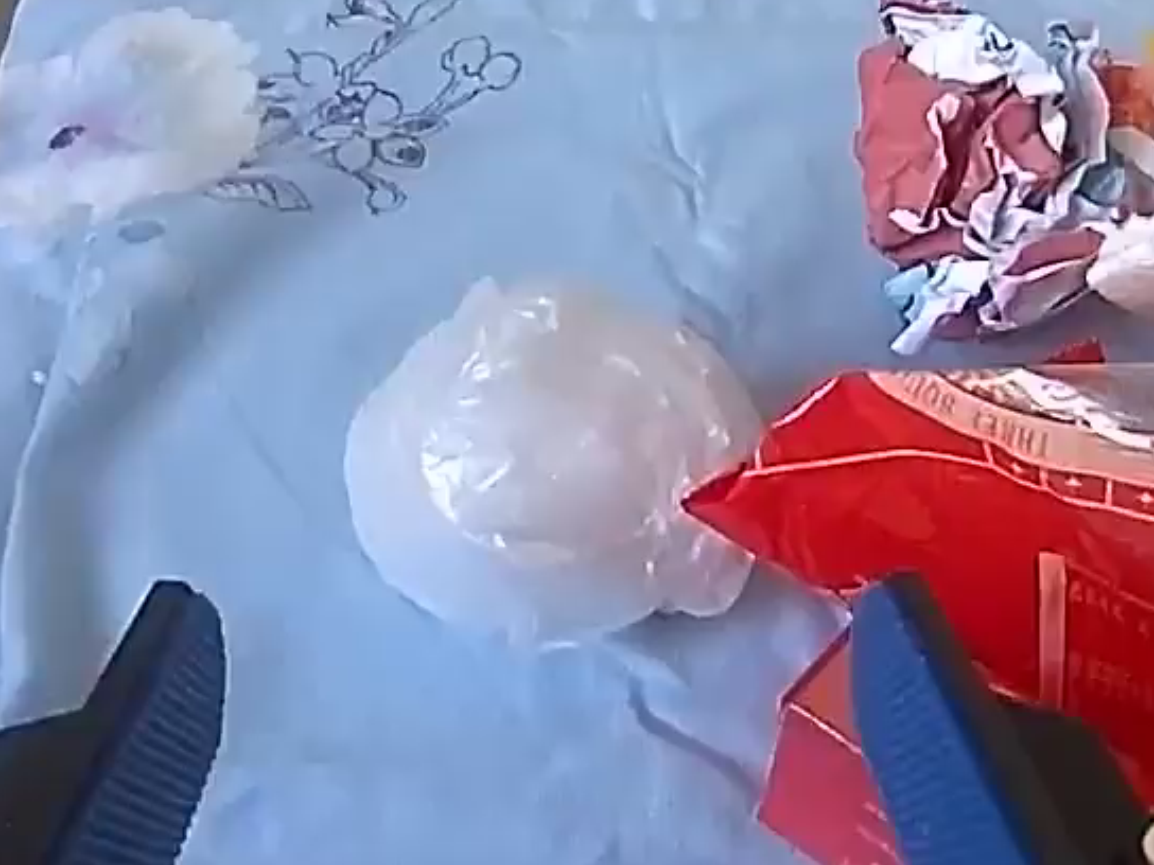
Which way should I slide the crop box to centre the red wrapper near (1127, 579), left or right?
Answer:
right
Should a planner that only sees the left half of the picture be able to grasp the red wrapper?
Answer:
no
